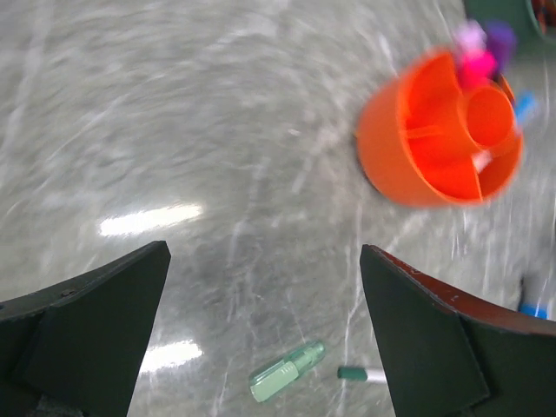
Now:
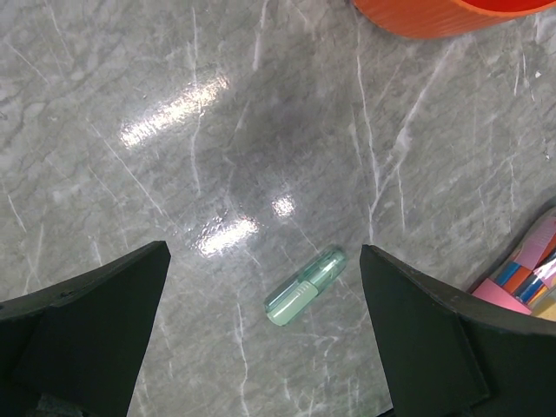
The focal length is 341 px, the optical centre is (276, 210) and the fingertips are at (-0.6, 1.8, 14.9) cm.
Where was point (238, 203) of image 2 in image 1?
[254, 282]
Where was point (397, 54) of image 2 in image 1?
[383, 210]
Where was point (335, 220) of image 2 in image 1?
[322, 316]
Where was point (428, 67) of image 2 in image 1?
[401, 223]
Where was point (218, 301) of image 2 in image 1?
[210, 365]
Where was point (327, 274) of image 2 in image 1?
[308, 360]
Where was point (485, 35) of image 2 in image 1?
[435, 215]
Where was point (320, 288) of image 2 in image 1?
[300, 372]
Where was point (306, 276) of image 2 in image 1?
[291, 358]
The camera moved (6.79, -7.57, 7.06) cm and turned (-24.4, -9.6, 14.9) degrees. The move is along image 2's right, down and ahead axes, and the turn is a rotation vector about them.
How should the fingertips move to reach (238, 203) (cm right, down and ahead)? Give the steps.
Same point in image 1: (254, 282)
Lens distortion: small
Corrected for the turn = (254, 282) rotated by (24.4, 9.6, -14.9) degrees = (312, 132)
Disparity in x = 312 − 238 = 74 px
Pixels from centre = 312 − 276 = 36 px
Depth = (focal length × move right − pixels from centre × move ahead) / disparity = (341 × 6.79 − 36 × 7.06) / 74 = (2315.39 − 254.16) / 74 = 2061.23 / 74 = 27.9 cm
Right of the camera = (x − centre x) × depth / focal length = (238 − 276) × 27.9 / 341 = -3.1 cm
Down from the camera = (y − centre y) × depth / focal length = (203 − 210) × 27.9 / 341 = -0.6 cm
Offset = (right, down, depth) − fingertips = (-3.1, -0.6, 27.9) − (-0.6, 1.8, 14.9) = (-2.5, -2.4, 13.0) cm
Would closing now pinch that exact spot? no
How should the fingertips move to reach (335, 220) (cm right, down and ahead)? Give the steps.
Same point in image 1: (322, 316)
Lens distortion: small
Corrected for the turn = (322, 316) rotated by (24.4, 9.6, -14.9) degrees = (387, 147)
Disparity in y = 147 − 220 = -73 px
Pixels from centre = 147 − 210 = -63 px
Depth = (focal length × move down − pixels from centre × move ahead) / disparity = (341 × (-7.57) − (-63) × 7.06) / (-73) = (-2581.37 − (-444.78)) / (-73) = -2136.59 / (-73) = 29.3 cm
Right of the camera = (x − centre x) × depth / focal length = (335 − 276) × 29.3 / 341 = 5.1 cm
Down from the camera = (y − centre y) × depth / focal length = (220 − 210) × 29.3 / 341 = 0.9 cm
Offset = (right, down, depth) − fingertips = (5.1, 0.9, 29.3) − (-0.6, 1.8, 14.9) = (5.7, -0.9, 14.4) cm
Would closing now pinch that exact spot? no
